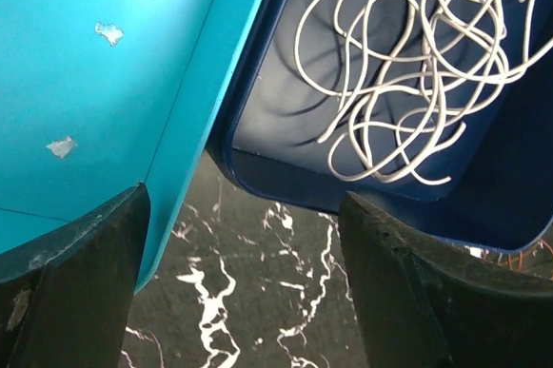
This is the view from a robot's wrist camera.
If the hand keeps moving straight where it points, how far until the fingertips are level with the teal tray @ (22, 54)? No need to be exact. Write numbers in words.
Four centimetres
Tell me which way, left or right, the TCP should go for the teal tray @ (22, 54).
Left
Tell me whether the dark blue tray @ (536, 149) is left or right of the end effector.
Right
After going 11 centimetres forward, am I still short of the dark blue tray @ (536, 149)? Write 1 for yes and 0 for no.
0
